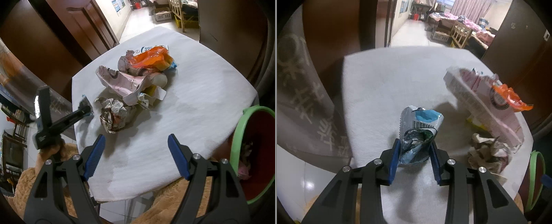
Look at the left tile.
is the point at (160, 41) nearer to camera compared to the orange wrapper at (151, 58) Answer: no
From the camera, how far is the crumpled newspaper ball at (116, 115)? Answer: around 0.212 m
Quick one: depth of the point at (130, 191)? Answer: around 0.172 m
Could you estimate how far the point at (62, 95) is from the camera? Answer: around 0.405 m
